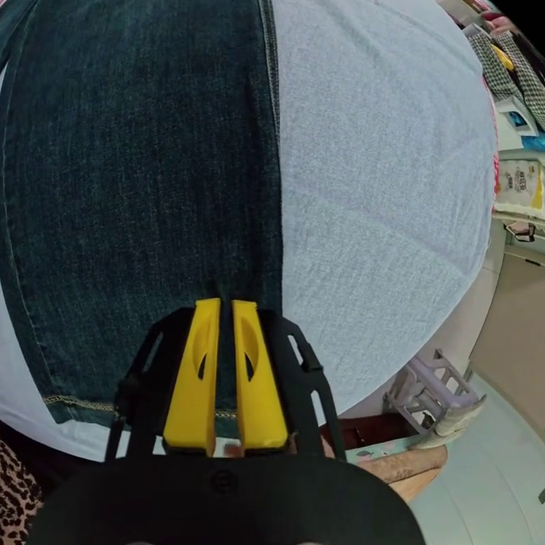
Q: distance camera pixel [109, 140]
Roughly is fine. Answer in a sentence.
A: Seen from the camera, pixel [109, 140] lies at a depth of 12 cm.
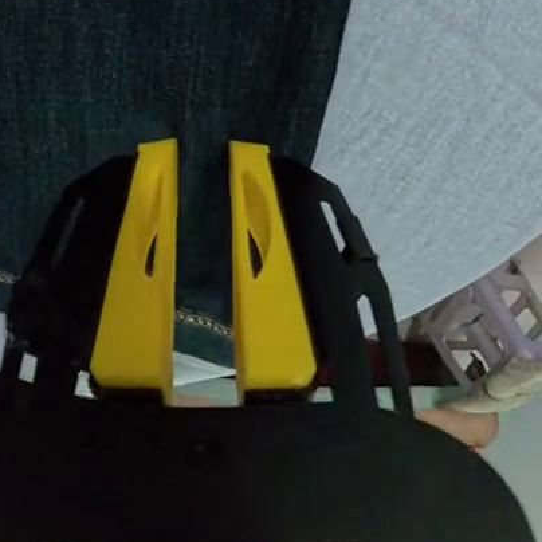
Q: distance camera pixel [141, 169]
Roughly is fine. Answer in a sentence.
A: Seen from the camera, pixel [141, 169] lies at a depth of 10 cm.
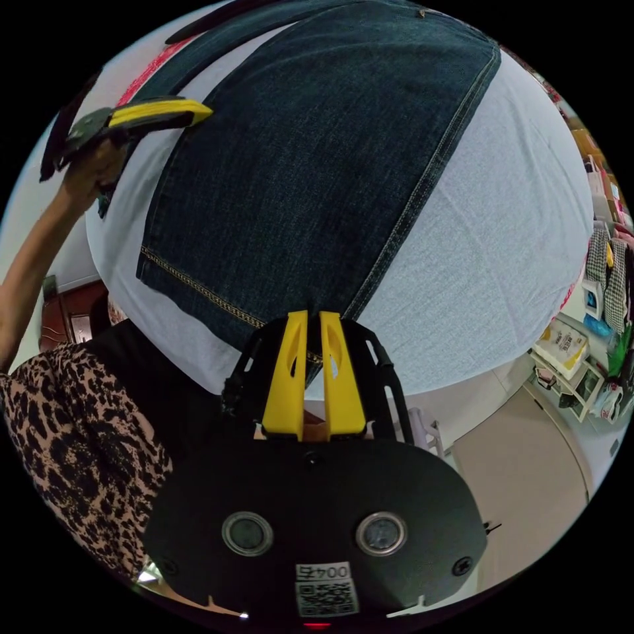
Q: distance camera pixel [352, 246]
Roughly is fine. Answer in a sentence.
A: Seen from the camera, pixel [352, 246] lies at a depth of 14 cm.
